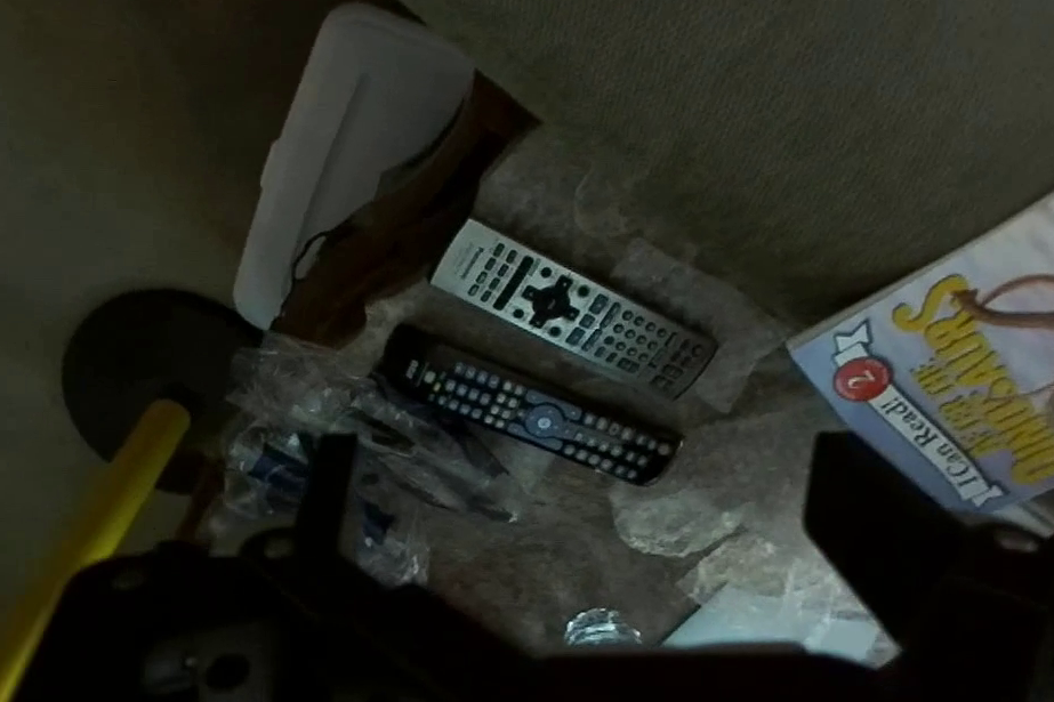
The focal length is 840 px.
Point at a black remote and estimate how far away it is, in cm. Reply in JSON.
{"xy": [475, 389], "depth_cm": 55.3}
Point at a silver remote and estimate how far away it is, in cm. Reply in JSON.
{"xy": [496, 272], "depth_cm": 51.4}
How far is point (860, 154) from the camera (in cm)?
35.3
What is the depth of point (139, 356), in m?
1.24
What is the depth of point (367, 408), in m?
0.57
